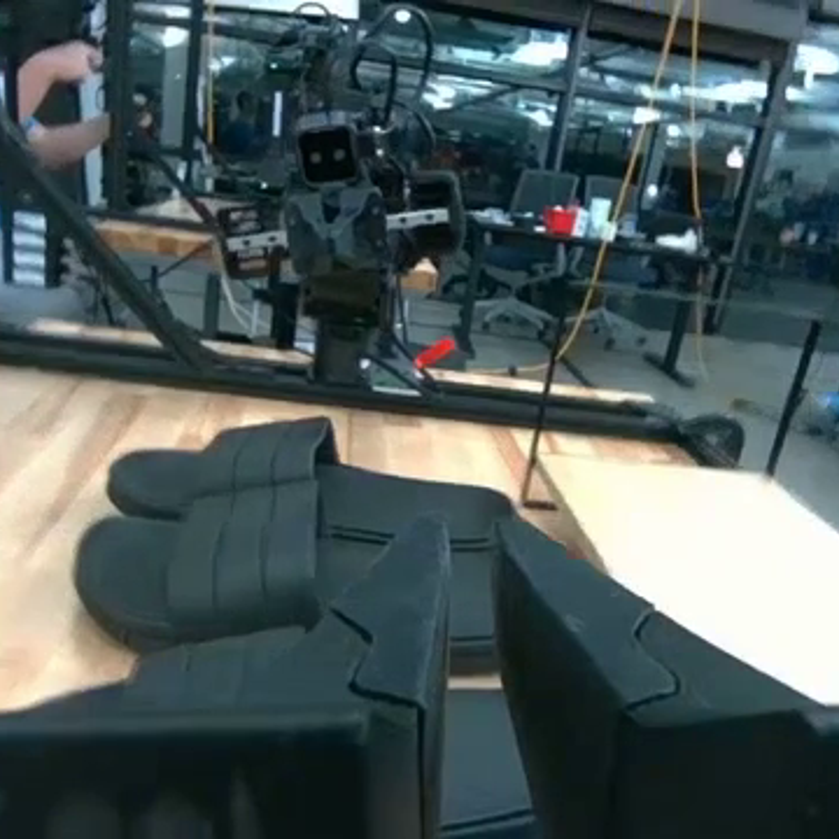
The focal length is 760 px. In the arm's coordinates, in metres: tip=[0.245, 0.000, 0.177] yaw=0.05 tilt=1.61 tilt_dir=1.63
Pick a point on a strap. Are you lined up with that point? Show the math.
Strap: pixel (259, 455)
Spot straight below the gripper: below the picture
Error right in the picture ≈ -0.087 m
Error up in the picture ≈ 0.354 m
Picture right, in the arm's axes = (cos(yaw), sin(yaw)) = (cos(0.05), sin(0.05)) = (0.999, 0.050)
Picture up, in the arm's axes = (-sin(yaw), cos(yaw)) = (-0.050, 0.999)
Move = error right × picture right + error up × picture up = -0.087 × (0.999, 0.050) + 0.354 × (-0.050, 0.999) = (-0.105, 0.349) m
Goal = tip + move = (0.245, 0.000) + (-0.105, 0.349) = (0.140, 0.349) m
Distance to move = √((-0.105)² + 0.349²) = 0.364 m
Lined up (within 0.02 m)? 0.364 ≥ 0.02, so no
